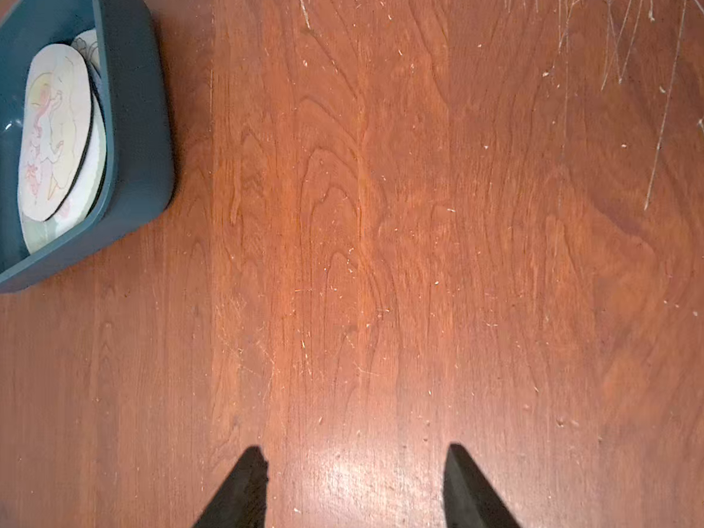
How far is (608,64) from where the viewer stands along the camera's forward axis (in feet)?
0.655

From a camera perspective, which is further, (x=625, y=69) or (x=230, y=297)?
(x=230, y=297)

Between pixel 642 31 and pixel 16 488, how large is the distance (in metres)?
0.767

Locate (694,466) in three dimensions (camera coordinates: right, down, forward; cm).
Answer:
(16.0, 8.8, 18.7)

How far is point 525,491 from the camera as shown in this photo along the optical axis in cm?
22.3

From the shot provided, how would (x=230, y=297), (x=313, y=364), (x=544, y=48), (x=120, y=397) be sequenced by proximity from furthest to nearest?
(x=120, y=397)
(x=230, y=297)
(x=313, y=364)
(x=544, y=48)

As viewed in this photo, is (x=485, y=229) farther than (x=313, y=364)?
No

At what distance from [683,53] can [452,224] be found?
0.443 ft

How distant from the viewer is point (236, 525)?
72mm

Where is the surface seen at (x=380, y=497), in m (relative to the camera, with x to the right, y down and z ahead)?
(0.019, 0.142, 0.268)

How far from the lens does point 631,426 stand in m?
0.198

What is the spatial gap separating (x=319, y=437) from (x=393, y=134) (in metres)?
0.206

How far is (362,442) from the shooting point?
0.275 m

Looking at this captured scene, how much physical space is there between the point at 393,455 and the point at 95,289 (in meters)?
0.362

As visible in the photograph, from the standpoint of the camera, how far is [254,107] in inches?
12.69

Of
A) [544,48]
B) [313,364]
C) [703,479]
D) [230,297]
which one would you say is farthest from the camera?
[230,297]

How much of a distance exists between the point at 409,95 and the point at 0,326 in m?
0.626

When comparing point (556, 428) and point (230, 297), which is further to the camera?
point (230, 297)

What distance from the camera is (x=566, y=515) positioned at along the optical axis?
0.701 ft

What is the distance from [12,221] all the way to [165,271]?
0.320 meters

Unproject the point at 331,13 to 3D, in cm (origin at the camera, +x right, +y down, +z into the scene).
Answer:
(-1.5, -17.2, 28.5)

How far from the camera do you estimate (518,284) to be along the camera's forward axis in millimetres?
223

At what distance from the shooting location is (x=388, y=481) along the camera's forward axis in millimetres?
265
